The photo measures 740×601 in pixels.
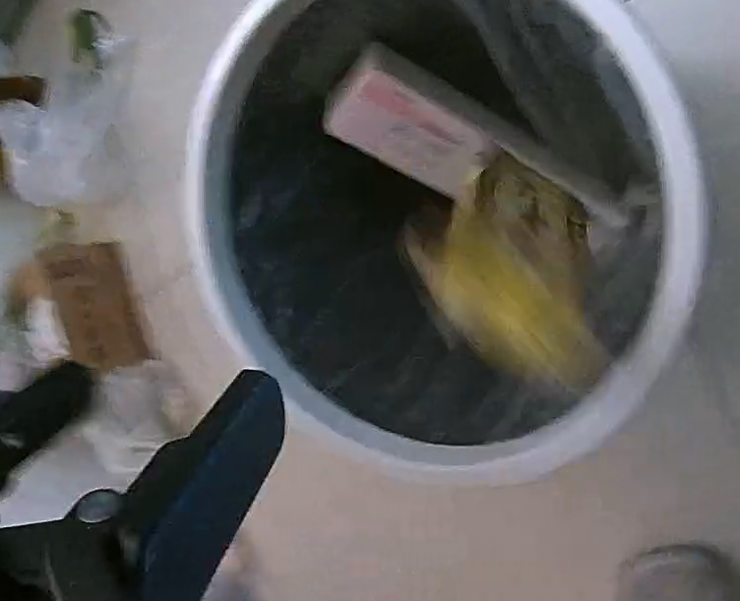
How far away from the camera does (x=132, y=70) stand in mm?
685

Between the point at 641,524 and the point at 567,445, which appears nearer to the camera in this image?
the point at 567,445

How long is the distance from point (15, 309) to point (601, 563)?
0.747 m

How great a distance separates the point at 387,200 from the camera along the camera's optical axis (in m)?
0.376

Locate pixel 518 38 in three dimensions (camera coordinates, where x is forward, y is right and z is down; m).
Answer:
(0.248, 0.062, -0.114)

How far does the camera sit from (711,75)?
13.40 inches

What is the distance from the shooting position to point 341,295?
0.354 meters

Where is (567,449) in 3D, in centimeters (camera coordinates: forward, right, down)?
(22.0, 7.0, 5.7)

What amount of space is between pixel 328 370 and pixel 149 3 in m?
0.550

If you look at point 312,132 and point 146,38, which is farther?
point 146,38

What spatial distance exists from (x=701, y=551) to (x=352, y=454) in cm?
34.0

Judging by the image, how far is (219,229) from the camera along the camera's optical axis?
0.307m

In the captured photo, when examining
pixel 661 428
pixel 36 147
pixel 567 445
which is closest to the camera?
pixel 567 445

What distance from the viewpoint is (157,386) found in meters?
0.770

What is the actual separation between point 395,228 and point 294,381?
125 mm

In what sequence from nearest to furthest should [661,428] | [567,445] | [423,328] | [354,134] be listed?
[567,445] → [354,134] → [423,328] → [661,428]

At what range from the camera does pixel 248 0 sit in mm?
553

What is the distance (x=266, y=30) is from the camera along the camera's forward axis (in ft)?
0.843

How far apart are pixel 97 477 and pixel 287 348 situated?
2.051 feet

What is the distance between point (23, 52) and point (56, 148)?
1.294 feet

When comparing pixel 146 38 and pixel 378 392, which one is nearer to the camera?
pixel 378 392

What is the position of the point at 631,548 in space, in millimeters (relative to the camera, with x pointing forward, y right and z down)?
(473, 207, 223)

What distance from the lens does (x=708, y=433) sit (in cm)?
40.9
